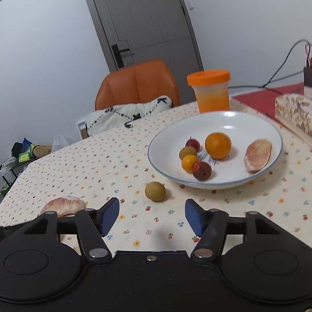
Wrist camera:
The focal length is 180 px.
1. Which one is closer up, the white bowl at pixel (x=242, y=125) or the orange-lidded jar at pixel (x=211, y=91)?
The white bowl.
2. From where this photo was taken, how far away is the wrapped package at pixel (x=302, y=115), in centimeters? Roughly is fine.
22 centimeters.
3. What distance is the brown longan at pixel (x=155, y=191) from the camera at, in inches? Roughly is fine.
9 inches.
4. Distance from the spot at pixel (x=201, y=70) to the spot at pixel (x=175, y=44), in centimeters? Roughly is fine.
36 centimeters.
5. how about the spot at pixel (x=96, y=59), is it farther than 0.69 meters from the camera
Yes.
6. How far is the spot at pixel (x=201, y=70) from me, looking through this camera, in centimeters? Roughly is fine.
158 centimeters.
